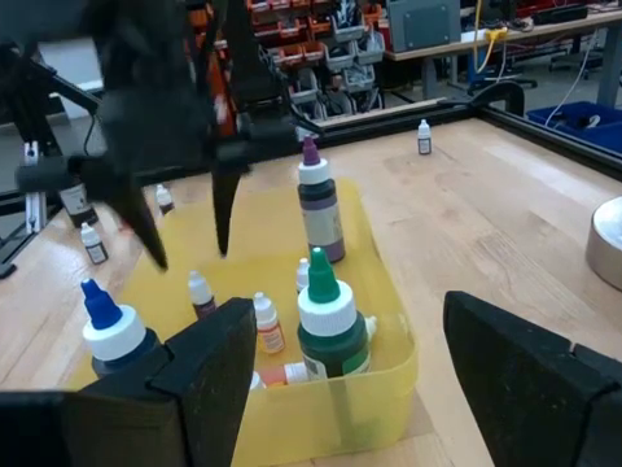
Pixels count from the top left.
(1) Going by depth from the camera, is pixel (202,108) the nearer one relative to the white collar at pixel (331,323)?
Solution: no
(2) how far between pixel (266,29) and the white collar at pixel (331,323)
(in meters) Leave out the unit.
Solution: 1.959
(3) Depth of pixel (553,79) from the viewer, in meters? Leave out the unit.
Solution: 3.217
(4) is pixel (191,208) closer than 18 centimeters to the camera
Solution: no
